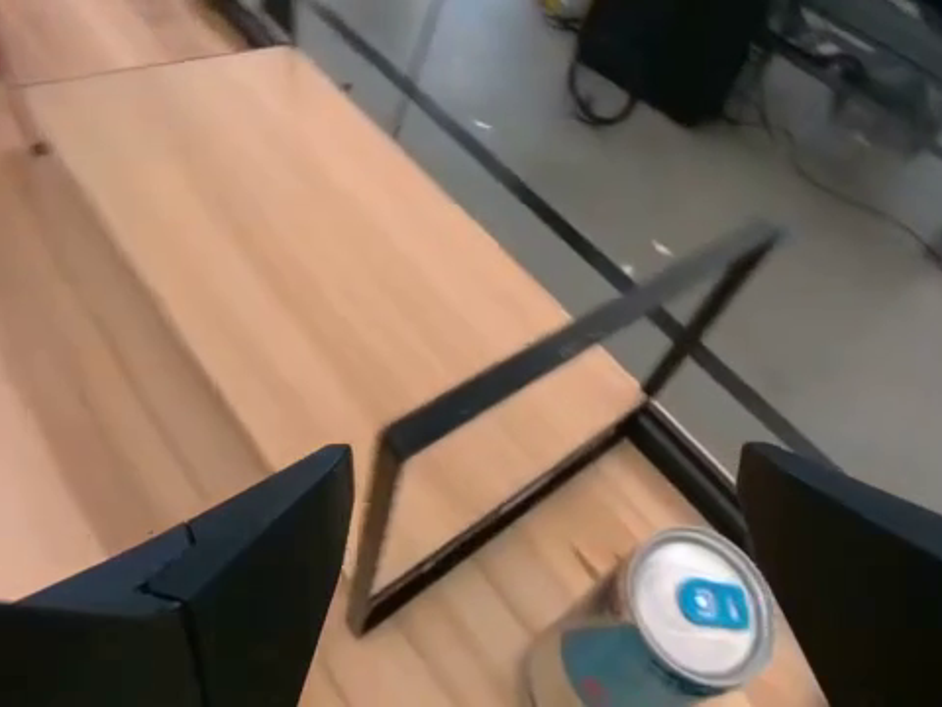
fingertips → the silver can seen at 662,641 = 120 millimetres
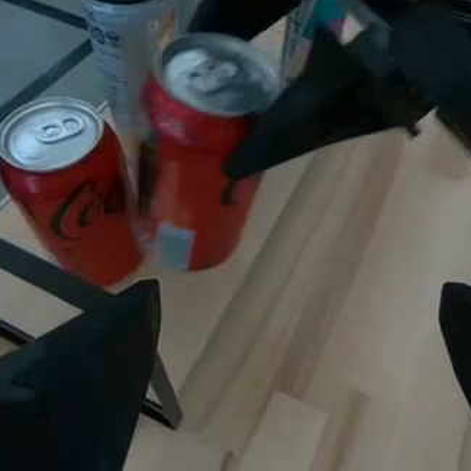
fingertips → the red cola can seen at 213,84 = 119 millimetres
